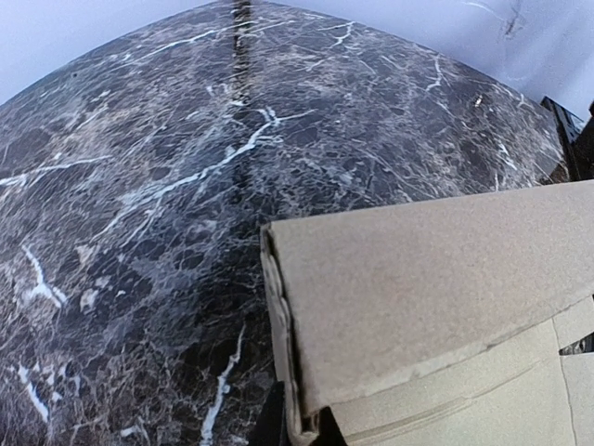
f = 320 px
The picture puts the surface at x=519, y=27 at a depth of 0.40 meters.
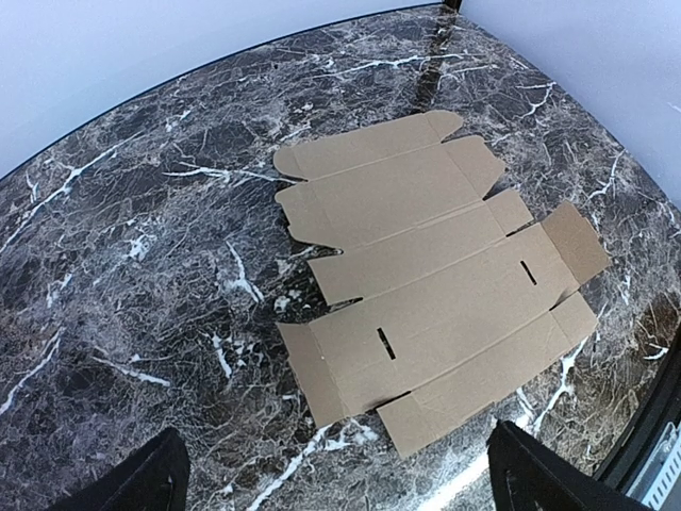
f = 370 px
The picture puts the surface at x=453, y=451 at a depth of 0.27 meters.
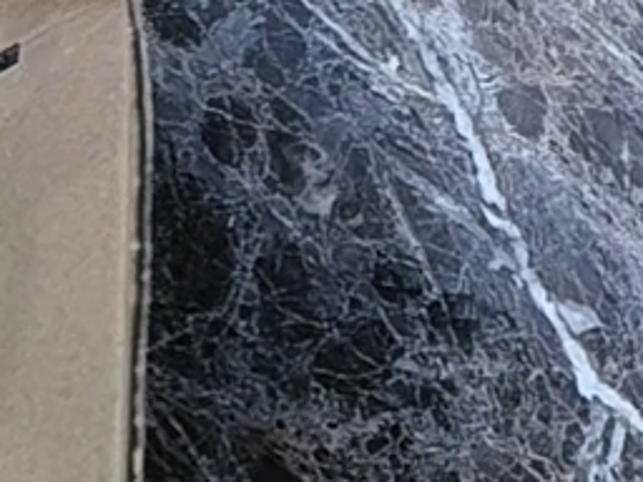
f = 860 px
The picture puts the surface at x=440, y=192 at a depth of 0.23 meters.
